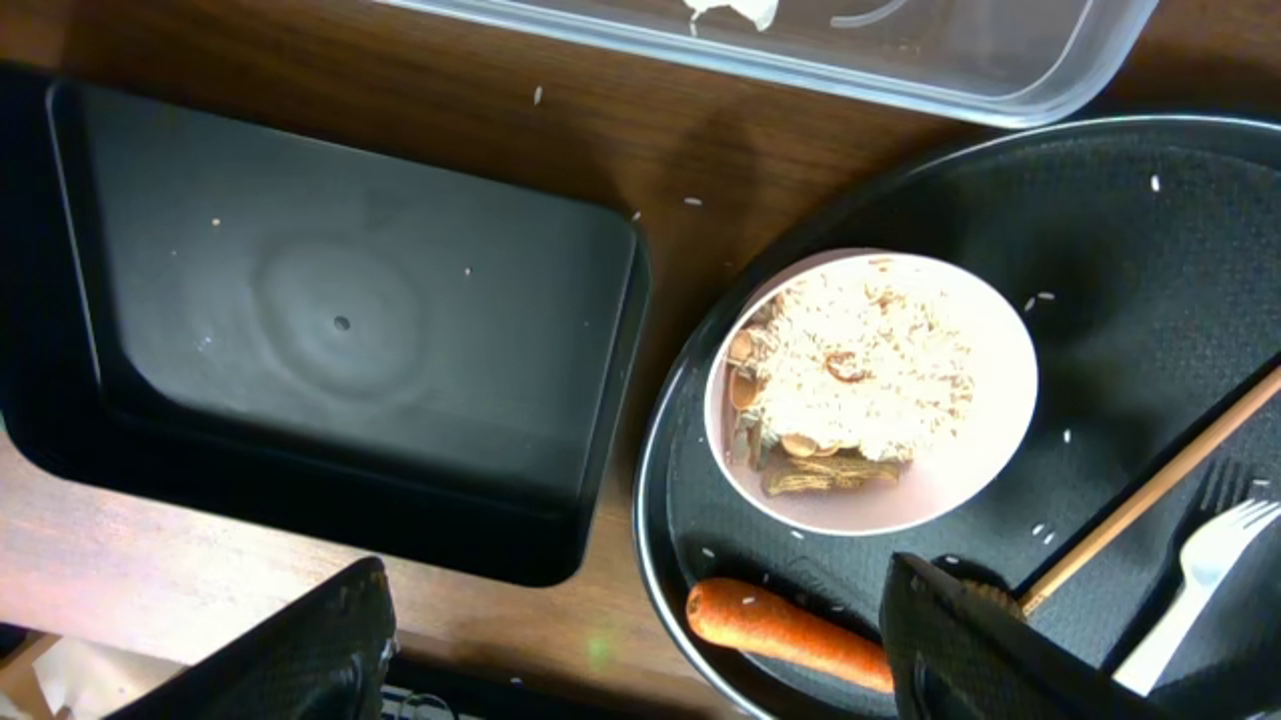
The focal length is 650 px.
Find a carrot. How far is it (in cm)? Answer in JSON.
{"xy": [745, 619], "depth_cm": 32.1}
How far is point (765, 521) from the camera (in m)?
0.325
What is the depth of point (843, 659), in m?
0.337
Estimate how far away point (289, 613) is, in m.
0.074
